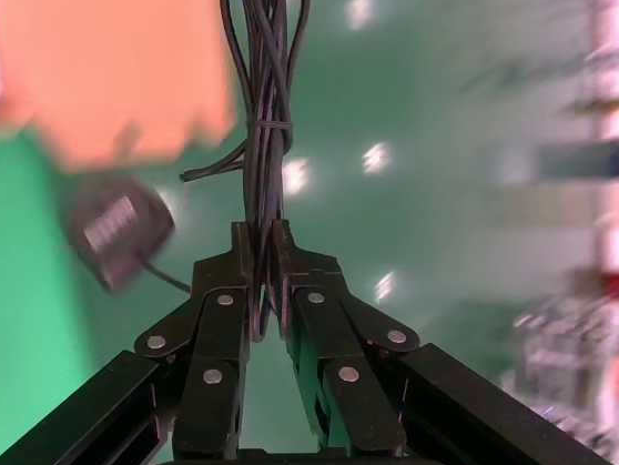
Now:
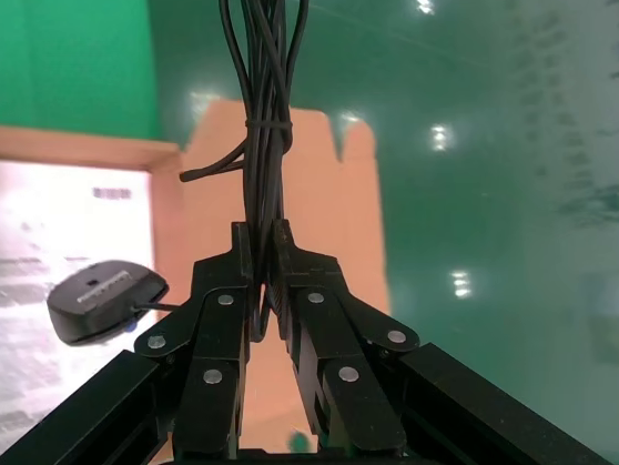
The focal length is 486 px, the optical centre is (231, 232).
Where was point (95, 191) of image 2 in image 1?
out of view
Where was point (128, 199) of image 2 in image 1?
out of view
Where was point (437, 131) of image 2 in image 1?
out of view
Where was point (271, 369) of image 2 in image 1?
[110, 72]
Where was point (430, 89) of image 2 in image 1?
out of view
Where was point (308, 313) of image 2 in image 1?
on the gripper
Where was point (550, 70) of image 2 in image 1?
out of view
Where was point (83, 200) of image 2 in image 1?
out of view
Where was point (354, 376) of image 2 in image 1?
on the gripper
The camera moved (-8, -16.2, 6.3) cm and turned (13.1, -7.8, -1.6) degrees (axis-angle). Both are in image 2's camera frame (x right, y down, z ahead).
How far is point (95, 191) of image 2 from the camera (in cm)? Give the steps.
Match in image 1: out of view, so can't triangulate
Depth ≈ 39.8 cm
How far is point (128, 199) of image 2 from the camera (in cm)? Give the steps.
Match in image 1: out of view, so can't triangulate
Depth ≈ 41.6 cm
